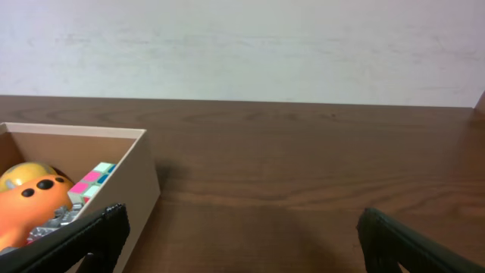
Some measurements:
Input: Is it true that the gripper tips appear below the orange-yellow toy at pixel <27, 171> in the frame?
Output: Yes.
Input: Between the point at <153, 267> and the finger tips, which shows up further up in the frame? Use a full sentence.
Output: In the frame, the finger tips appear further up.
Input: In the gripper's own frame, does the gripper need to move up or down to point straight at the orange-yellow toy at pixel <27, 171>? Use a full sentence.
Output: In the gripper frame, the vertical direction toward the orange-yellow toy at pixel <27, 171> is down.
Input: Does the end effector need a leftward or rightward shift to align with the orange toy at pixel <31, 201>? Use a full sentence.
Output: Relative to the end effector, the orange toy at pixel <31, 201> falls on the left.
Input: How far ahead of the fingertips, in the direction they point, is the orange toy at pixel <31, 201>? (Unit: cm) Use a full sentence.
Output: Along where the gripper points, the separation between its tips and the orange toy at pixel <31, 201> is 12.0 centimetres.
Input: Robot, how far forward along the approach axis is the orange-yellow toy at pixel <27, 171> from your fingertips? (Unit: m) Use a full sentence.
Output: The approach-axis offset between the TCP and the orange-yellow toy at pixel <27, 171> is 0.175 metres.
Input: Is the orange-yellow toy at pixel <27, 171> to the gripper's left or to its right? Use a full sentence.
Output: The orange-yellow toy at pixel <27, 171> is positioned to the gripper's left.
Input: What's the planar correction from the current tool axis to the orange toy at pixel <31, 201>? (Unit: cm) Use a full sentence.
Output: In the tool frame, pointing the fingers straight at the orange toy at pixel <31, 201> calls for a shift of 20.9 centimetres left and 8.9 centimetres down.
